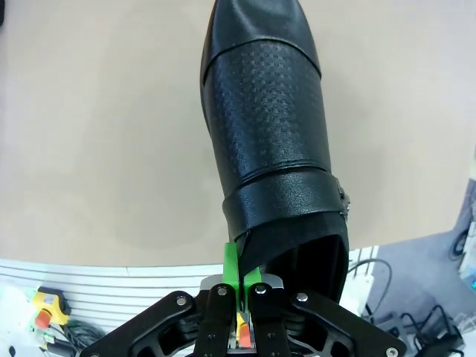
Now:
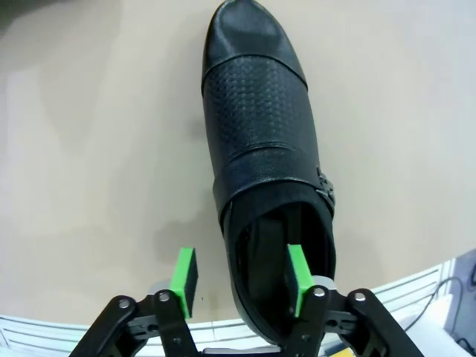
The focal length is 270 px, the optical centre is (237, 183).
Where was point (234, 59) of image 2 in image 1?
moved
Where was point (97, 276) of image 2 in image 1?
[21, 230]
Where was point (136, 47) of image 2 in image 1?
[15, 84]
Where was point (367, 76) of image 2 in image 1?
[184, 79]
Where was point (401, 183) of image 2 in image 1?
hidden
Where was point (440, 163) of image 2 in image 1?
hidden
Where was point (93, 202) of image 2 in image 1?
[11, 186]
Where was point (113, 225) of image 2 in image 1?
[22, 200]
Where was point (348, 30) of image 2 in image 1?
[166, 33]
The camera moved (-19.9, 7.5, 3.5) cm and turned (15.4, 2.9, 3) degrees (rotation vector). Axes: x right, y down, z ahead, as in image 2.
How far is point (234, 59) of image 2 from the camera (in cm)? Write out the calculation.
Match in image 1: it moved, so can't triangulate
Estimated depth ~ 17.3 cm
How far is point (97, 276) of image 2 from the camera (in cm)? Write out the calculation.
Match in image 1: (21, 230)
Lens distortion: too large to triangulate
Estimated depth ~ 22.5 cm
